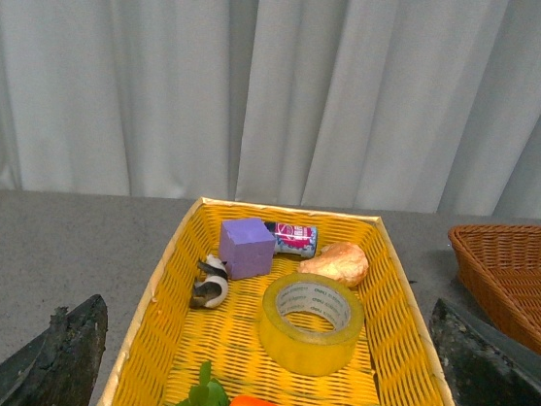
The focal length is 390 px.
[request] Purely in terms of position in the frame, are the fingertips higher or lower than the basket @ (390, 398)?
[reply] The fingertips are higher in the frame.
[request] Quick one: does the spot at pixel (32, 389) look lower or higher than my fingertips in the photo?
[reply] In the photo, the spot at pixel (32, 389) appears lower than the fingertips.
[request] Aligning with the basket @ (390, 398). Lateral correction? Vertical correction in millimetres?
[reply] That's 149 millimeters right and 258 millimeters down.
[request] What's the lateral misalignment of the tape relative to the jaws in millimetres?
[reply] That's 67 millimeters right.
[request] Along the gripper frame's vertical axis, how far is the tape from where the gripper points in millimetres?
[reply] It's 224 millimeters down.
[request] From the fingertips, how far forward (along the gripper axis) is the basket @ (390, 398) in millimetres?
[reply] Close to 170 millimeters.
